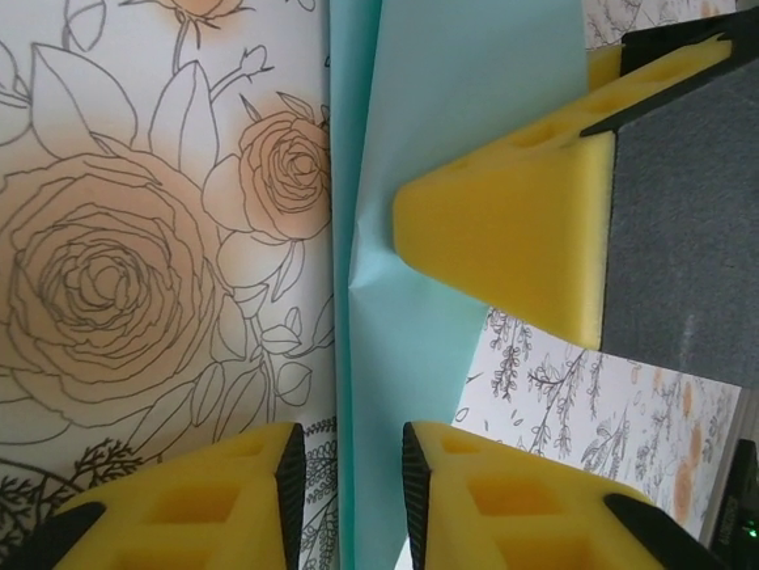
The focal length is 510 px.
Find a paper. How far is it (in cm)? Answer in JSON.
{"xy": [126, 229], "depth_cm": 8.1}
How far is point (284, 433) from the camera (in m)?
0.08
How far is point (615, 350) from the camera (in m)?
0.08
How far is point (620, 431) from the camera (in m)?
0.23
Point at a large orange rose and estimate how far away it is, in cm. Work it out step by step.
Location: (92, 295)
Endpoints: (18, 381), (183, 177)
Apparent size = √((183 − 18)² + (381 − 177)²) = 262 px
Actual size ≈ 4.0 cm
Depth = focal length × actual size / apparent size = 510 × 4.0 / 262 = 7.8 cm
